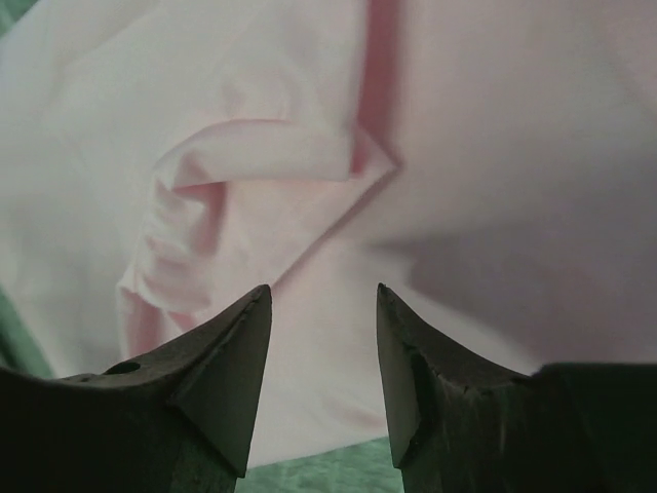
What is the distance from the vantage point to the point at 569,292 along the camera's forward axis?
0.13 metres

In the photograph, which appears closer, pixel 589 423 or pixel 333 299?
pixel 589 423

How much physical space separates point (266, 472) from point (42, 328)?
28.0cm

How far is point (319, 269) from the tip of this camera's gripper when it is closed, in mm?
36

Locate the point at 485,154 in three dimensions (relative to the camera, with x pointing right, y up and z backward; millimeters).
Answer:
(48, 29, -130)

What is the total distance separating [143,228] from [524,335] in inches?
8.32

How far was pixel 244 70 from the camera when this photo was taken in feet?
0.54

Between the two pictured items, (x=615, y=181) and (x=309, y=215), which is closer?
(x=615, y=181)

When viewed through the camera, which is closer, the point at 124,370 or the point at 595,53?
the point at 124,370

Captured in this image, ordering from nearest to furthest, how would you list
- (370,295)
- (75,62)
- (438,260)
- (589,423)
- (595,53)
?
(589,423) < (595,53) < (438,260) < (370,295) < (75,62)

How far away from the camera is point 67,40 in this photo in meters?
0.21

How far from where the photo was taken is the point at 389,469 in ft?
0.70

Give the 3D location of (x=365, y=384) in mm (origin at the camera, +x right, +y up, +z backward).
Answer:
(14, -68, -197)

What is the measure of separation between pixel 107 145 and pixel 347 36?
0.16 meters

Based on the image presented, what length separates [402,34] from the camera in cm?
12.9

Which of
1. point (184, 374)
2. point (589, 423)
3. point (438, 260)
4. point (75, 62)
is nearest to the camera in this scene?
point (589, 423)

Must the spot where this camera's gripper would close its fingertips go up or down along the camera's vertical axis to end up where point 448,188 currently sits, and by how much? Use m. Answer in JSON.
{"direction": "up", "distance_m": 0.038}

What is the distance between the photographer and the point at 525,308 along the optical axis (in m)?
0.14

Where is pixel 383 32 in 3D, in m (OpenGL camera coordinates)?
(0.015, 0.070, -0.132)

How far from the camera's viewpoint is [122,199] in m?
0.24

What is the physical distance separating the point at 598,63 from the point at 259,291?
0.392 ft

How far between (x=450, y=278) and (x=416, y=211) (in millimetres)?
29

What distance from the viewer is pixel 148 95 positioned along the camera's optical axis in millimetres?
198

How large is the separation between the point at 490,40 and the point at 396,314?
0.09m

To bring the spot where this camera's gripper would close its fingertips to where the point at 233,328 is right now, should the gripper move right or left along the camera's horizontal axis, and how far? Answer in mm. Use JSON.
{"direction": "left", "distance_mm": 20}

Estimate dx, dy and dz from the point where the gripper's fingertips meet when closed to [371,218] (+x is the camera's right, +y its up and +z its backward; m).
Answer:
(0.019, 0.029, -0.012)

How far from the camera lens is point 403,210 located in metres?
0.15
